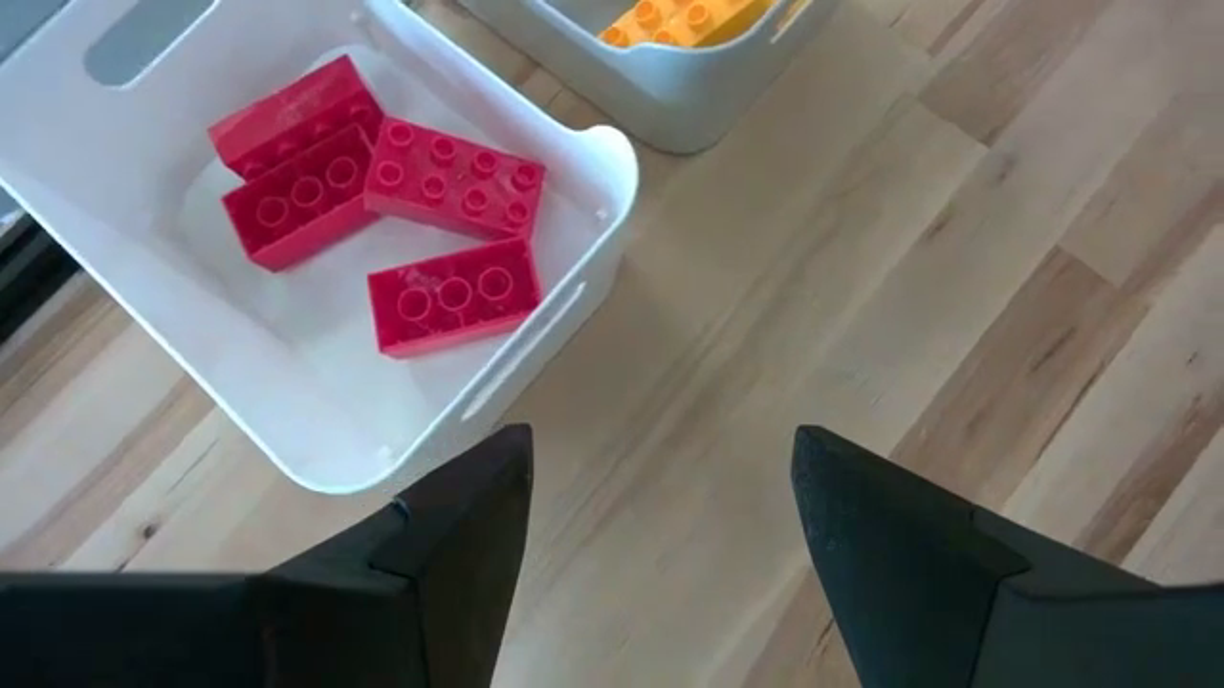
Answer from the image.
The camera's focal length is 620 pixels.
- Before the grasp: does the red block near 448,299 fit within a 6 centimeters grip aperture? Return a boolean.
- true
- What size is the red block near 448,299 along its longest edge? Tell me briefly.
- I'd say 6.6 centimeters.
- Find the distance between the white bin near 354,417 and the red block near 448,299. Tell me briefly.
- Best guess: 6.3 centimeters.
